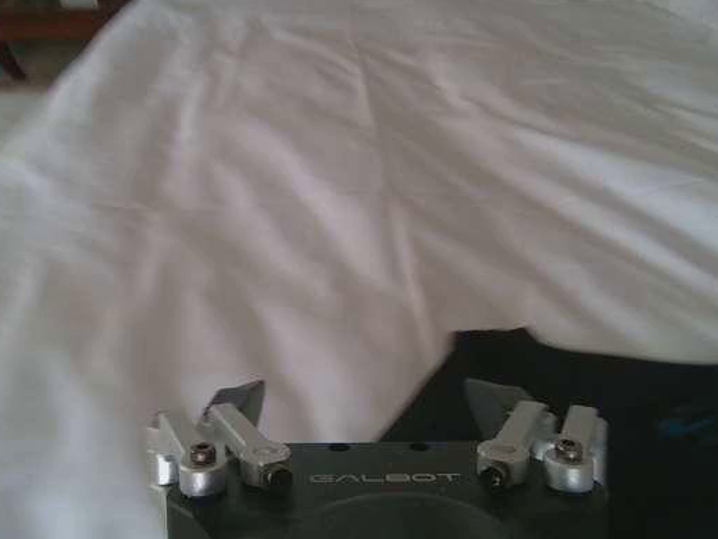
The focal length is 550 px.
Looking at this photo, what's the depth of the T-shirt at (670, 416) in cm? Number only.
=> 32.0
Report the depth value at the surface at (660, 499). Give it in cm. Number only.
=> 28.2
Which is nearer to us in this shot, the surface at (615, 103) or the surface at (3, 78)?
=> surface at (615, 103)
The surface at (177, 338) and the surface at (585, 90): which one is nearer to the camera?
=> surface at (177, 338)
